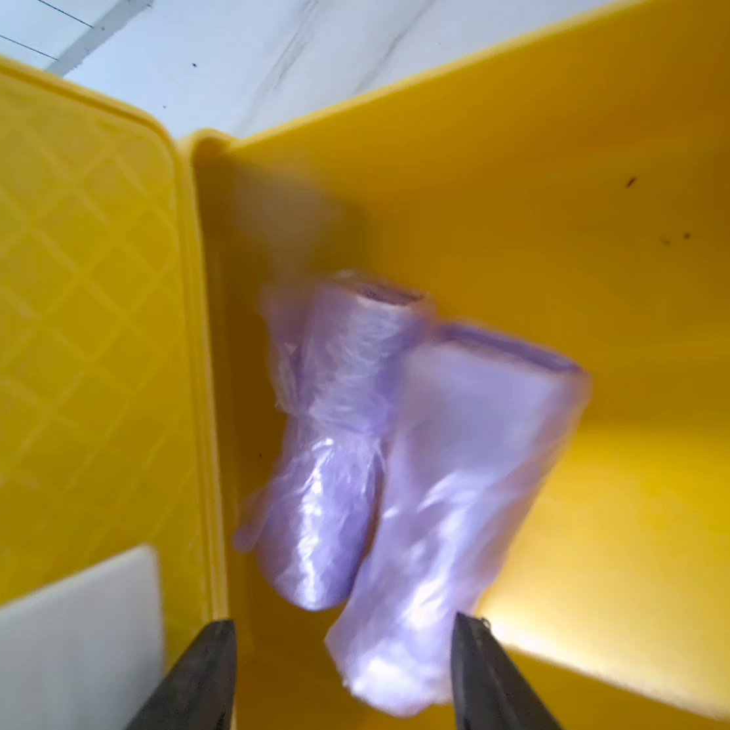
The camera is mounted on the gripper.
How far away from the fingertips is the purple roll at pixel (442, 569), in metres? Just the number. 0.031
